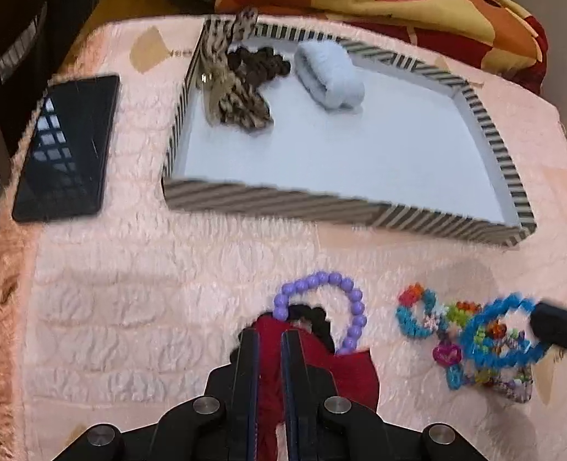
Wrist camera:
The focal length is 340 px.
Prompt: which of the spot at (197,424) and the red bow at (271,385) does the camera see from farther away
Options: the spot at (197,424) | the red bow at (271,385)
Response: the red bow at (271,385)

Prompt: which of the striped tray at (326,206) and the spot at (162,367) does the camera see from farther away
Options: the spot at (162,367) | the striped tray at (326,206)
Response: the striped tray at (326,206)

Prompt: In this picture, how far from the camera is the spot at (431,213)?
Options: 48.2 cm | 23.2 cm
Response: 23.2 cm

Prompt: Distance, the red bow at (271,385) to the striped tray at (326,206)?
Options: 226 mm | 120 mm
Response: 120 mm

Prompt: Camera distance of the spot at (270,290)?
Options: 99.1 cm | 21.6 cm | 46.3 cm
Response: 21.6 cm

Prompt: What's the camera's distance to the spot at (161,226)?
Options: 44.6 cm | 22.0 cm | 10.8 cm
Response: 22.0 cm

